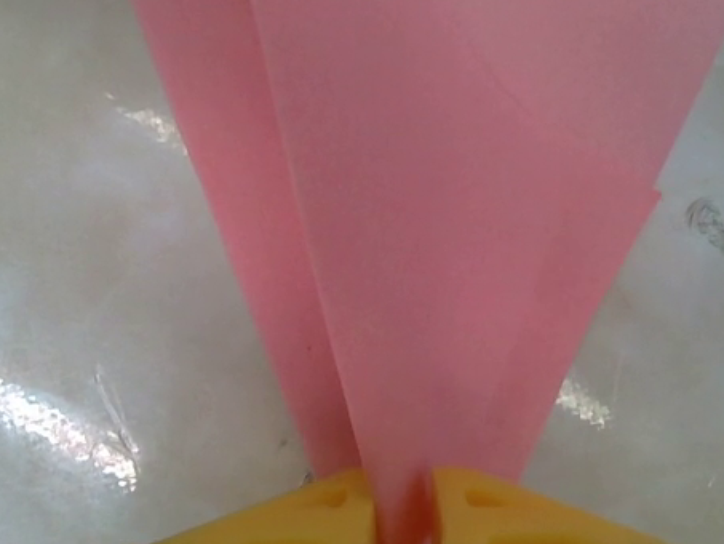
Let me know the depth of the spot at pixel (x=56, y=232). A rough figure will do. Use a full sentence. From where the picture was taken, the spot at pixel (x=56, y=232) is about 9 centimetres away.
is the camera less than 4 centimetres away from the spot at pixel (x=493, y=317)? no
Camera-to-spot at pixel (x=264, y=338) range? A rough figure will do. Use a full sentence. The distance from the camera to the spot at pixel (x=264, y=338) comes out to 10 centimetres.
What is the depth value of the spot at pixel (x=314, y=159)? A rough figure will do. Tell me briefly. The spot at pixel (x=314, y=159) sits 9 centimetres from the camera.
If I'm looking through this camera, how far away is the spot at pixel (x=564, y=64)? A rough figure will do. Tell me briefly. The spot at pixel (x=564, y=64) sits 10 centimetres from the camera.
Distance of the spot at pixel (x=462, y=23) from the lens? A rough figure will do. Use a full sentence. The range from the camera to the spot at pixel (x=462, y=23) is 10 centimetres.
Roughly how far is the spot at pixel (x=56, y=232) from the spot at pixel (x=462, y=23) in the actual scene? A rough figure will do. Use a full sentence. The actual distance between the spot at pixel (x=56, y=232) and the spot at pixel (x=462, y=23) is close to 7 centimetres.
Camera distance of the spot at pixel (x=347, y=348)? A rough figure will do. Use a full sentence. The spot at pixel (x=347, y=348) is at a depth of 10 centimetres.
